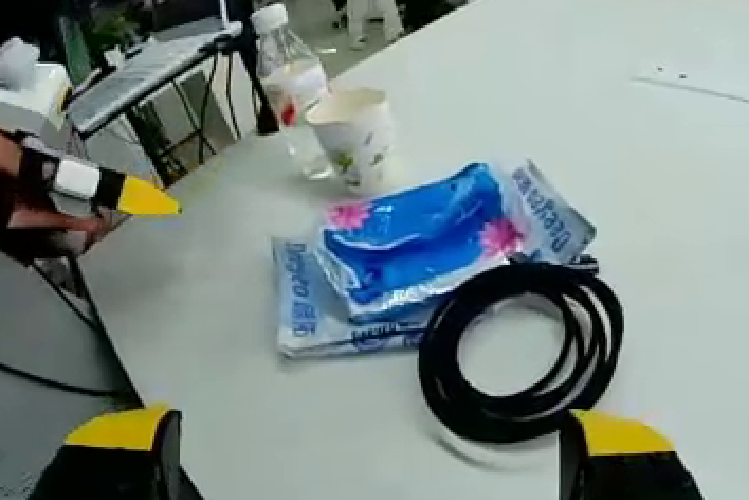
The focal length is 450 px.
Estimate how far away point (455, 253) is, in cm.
28.9
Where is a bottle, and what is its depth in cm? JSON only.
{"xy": [290, 73], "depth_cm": 38.9}
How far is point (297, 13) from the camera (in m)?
4.451
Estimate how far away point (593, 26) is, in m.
0.610
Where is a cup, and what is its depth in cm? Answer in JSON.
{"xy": [352, 149], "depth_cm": 36.9}
